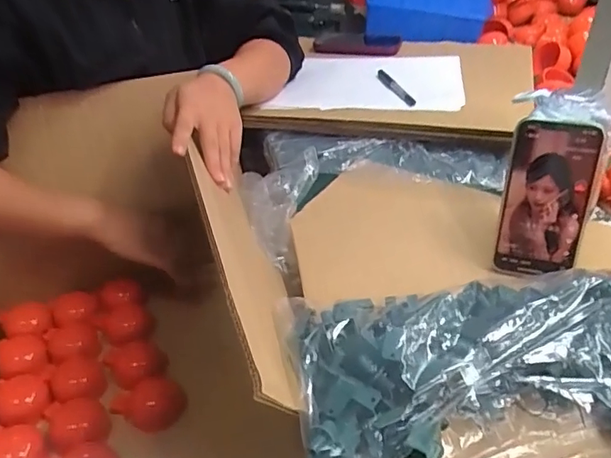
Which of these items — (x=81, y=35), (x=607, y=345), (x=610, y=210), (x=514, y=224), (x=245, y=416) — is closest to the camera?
(x=607, y=345)

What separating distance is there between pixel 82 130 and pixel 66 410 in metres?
0.389

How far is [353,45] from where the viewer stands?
0.981m

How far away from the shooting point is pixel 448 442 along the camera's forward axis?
1.195ft

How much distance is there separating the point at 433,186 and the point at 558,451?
34.6cm

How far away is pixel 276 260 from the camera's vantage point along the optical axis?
1.827 feet

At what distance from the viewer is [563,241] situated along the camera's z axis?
47.7cm

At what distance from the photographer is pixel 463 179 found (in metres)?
0.613

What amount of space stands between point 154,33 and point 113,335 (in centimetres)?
48.5

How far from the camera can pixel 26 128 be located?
71.5cm

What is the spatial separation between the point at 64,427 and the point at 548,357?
1.716 feet

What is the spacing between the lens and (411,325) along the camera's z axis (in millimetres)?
381

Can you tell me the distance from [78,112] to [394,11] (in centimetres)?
62.3

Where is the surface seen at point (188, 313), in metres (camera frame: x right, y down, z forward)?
(-0.179, 0.129, 0.787)

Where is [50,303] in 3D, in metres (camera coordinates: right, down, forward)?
(-0.373, 0.109, 0.751)

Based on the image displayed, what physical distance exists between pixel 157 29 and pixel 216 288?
0.431 meters

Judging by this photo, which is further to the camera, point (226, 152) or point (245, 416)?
point (245, 416)

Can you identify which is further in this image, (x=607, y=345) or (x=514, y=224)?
(x=514, y=224)

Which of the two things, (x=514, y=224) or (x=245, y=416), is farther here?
(x=245, y=416)

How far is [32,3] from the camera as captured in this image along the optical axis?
0.604 metres

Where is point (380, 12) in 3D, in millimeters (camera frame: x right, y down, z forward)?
(149, -428, 1016)

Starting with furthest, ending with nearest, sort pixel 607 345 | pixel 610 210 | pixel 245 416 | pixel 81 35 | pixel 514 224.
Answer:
pixel 245 416, pixel 81 35, pixel 610 210, pixel 514 224, pixel 607 345

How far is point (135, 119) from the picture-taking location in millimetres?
784
